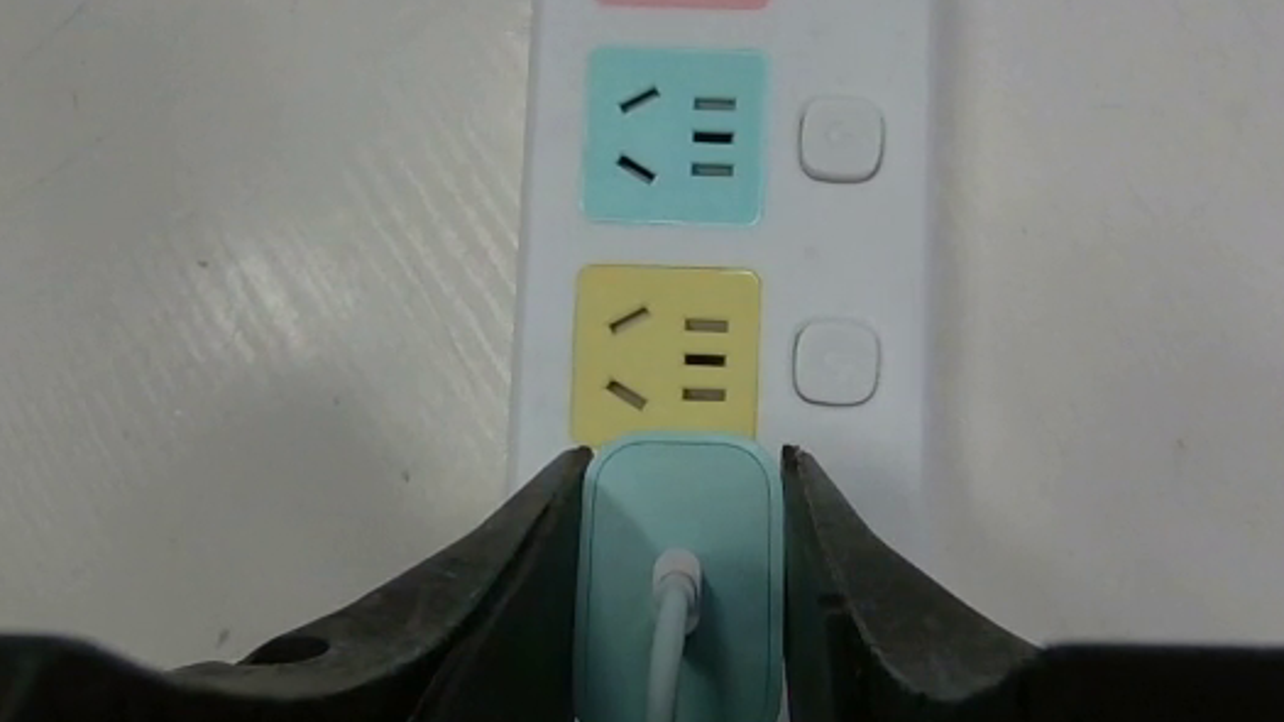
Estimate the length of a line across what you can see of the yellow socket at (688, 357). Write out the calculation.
Physical span ~ 2.9 cm
Edges: (573, 354), (756, 360)
Span in pixels = sqrt((756 - 573)**2 + (360 - 354)**2) = 183 px
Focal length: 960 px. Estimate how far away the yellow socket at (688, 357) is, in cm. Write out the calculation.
Distance = focal length * physical span / span in pixels = 960 * 2.9 / 183 = 15.2 cm
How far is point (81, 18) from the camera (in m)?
0.189
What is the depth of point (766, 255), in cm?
15.2
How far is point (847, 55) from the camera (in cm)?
15.6
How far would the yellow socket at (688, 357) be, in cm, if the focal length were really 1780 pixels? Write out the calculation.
Distance = focal length * physical span / span in pixels = 1780 * 2.9 / 183 = 28.2 cm
